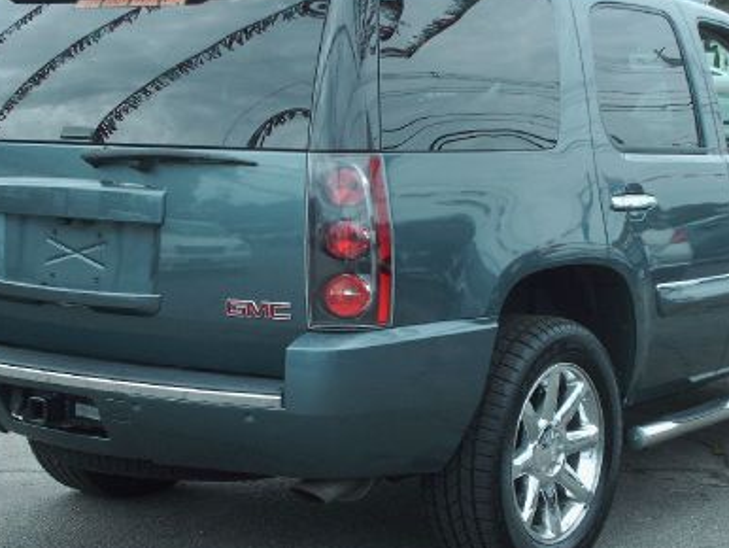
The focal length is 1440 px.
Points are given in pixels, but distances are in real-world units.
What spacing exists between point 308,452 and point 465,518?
616 millimetres

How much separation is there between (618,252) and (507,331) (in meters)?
0.52

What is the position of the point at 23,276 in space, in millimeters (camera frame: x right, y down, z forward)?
(-973, 8, 4175)

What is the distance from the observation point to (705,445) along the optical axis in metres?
6.23

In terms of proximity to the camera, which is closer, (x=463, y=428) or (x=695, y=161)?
(x=463, y=428)

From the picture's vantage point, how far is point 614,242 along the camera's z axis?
4507mm

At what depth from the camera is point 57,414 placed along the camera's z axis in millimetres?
4163

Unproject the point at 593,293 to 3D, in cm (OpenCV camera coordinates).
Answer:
(75, 7, 472)

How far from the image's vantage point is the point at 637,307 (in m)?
4.66

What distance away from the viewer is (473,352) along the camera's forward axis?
3.96m

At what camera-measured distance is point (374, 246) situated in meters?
3.75

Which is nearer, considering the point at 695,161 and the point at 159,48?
the point at 159,48

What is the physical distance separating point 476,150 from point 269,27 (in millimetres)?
677

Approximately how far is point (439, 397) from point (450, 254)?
1.28 feet

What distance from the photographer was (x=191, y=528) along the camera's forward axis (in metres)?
5.00

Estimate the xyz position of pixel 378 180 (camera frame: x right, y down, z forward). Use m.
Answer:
(0.04, -0.24, 3.78)

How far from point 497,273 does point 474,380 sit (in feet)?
1.01

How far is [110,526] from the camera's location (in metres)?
5.03

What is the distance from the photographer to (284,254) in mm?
3755

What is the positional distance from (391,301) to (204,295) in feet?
1.65
